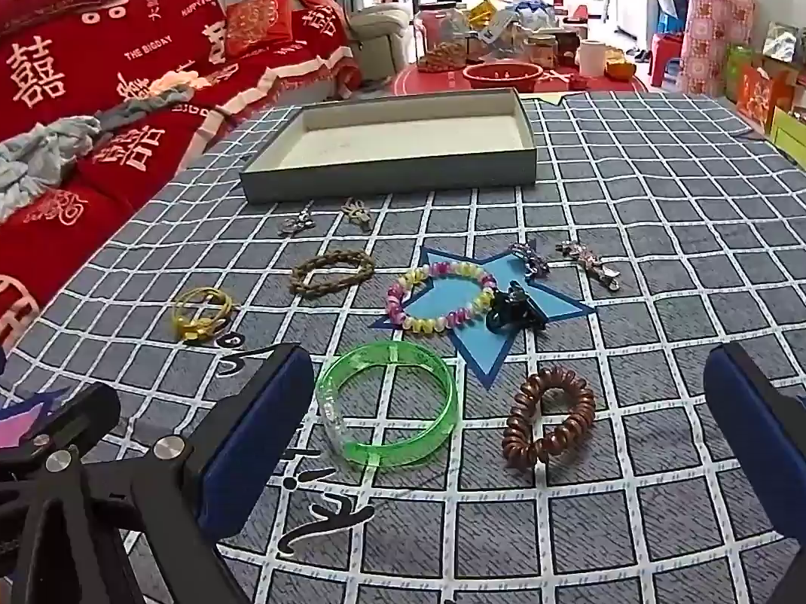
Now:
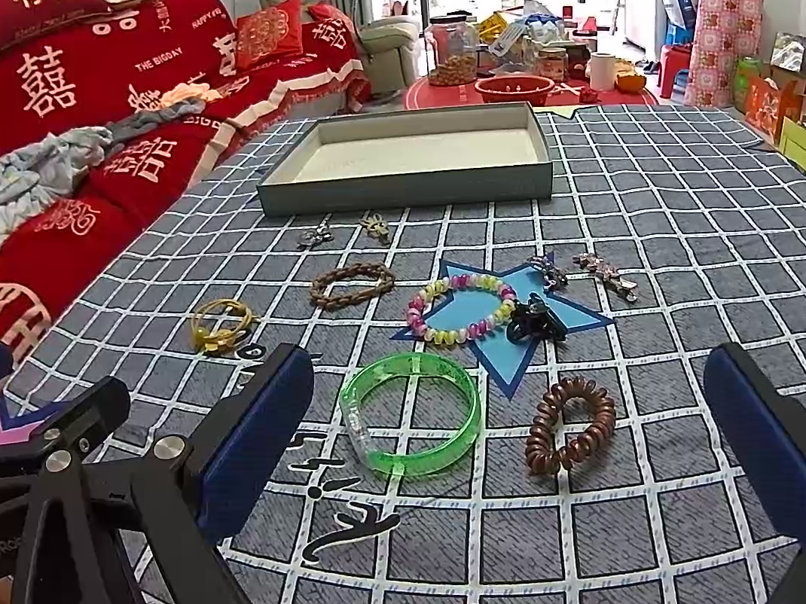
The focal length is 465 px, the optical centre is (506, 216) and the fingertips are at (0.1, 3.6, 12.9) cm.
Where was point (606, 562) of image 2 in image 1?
[583, 557]
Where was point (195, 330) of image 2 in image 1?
[176, 319]
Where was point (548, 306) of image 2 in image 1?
[528, 294]
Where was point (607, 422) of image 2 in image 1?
[586, 414]
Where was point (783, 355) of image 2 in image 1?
[769, 346]
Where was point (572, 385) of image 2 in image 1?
[550, 375]
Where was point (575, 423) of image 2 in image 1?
[554, 414]
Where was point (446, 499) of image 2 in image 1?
[421, 491]
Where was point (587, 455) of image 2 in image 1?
[564, 447]
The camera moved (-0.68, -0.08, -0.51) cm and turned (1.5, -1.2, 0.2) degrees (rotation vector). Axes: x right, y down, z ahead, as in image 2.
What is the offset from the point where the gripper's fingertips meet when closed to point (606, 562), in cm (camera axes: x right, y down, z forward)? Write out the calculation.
Same point in image 1: (583, 557)
Lens distortion: too large to triangulate
Depth ≈ 15.1 cm
Right of the camera ≈ 4.2 cm
Down from the camera ≈ 14.4 cm
From the fingertips = (right, down, depth) − fingertips = (4.2, 14.4, 15.1) − (0.1, 3.6, 12.9) = (4.1, 10.8, 2.2) cm
Between the fingers? no
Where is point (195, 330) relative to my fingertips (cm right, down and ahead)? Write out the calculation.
Same point in image 1: (176, 319)
Lens distortion: too large to triangulate
Depth ≈ 27.0 cm
Right of the camera ≈ -22.2 cm
Down from the camera ≈ 8.1 cm
From the fingertips = (right, down, depth) − fingertips = (-22.2, 8.1, 27.0) − (0.1, 3.6, 12.9) = (-22.3, 4.5, 14.1) cm
Between the fingers? no
